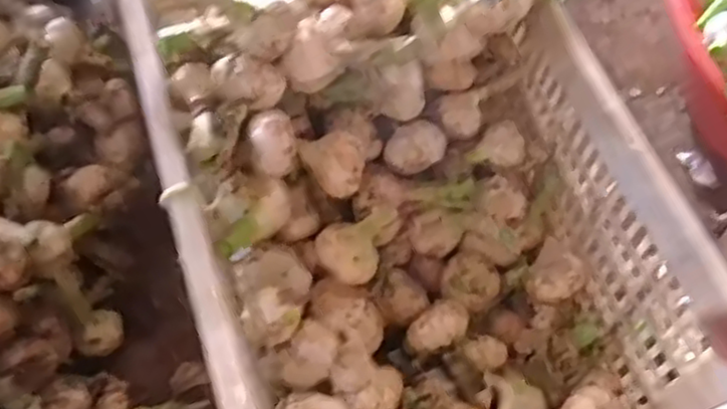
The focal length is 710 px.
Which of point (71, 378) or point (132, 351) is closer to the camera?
point (71, 378)

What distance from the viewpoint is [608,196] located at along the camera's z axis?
0.582 meters

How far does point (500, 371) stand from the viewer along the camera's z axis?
633mm

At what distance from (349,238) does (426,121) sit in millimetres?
130

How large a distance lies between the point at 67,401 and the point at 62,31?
41.0 centimetres

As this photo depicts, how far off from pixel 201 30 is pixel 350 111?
0.136m

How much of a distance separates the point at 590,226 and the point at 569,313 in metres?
0.092

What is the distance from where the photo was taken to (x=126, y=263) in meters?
0.792

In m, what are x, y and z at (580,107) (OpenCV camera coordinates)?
(0.181, -0.080, 0.579)

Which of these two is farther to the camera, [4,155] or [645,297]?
[4,155]

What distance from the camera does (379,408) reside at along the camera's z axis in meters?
0.556

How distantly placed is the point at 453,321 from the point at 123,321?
0.346 meters

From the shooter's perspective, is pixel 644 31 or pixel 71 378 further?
pixel 644 31

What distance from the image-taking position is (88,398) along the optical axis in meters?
0.671

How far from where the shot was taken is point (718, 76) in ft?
2.363

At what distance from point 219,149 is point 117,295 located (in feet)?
0.987

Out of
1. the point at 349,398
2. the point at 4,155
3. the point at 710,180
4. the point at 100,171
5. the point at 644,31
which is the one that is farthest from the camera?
the point at 644,31

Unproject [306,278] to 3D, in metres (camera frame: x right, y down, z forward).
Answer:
(-0.045, 0.063, 0.594)

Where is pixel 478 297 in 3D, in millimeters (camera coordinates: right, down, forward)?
(106, 86, 637)

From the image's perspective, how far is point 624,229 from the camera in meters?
0.565

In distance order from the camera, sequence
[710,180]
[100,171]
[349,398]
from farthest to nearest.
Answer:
[710,180]
[100,171]
[349,398]

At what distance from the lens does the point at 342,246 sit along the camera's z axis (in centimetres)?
58.6

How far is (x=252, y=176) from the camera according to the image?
57.2cm
